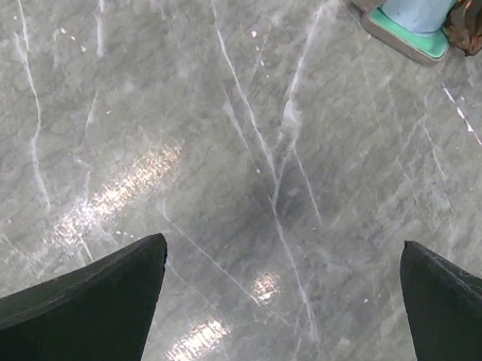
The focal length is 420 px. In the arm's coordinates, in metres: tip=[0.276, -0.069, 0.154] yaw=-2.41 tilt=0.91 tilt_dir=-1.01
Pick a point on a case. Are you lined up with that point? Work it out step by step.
Case: at (406, 33)
Where the gripper would land if lowered vertically: (248, 226)
Offset right in the image ≈ 0.113 m
Offset up in the image ≈ 0.142 m
Image right, in the arm's axes = (cos(yaw), sin(yaw)) = (cos(-2.41), sin(-2.41)) = (-0.744, -0.668)
Image up, in the arm's axes = (-sin(yaw), cos(yaw)) = (0.668, -0.744)
Move = offset right × image right + offset up × image up = 0.113 × (-0.744, -0.668) + 0.142 × (0.668, -0.744) = (0.011, -0.181) m
Goal = tip + move = (0.276, -0.069) + (0.011, -0.181) = (0.287, -0.250) m
Length of the move = √(0.011² + (-0.181)²) = 0.181 m
Lined up (within 0.02 m)? 0.181 ≥ 0.02, so no
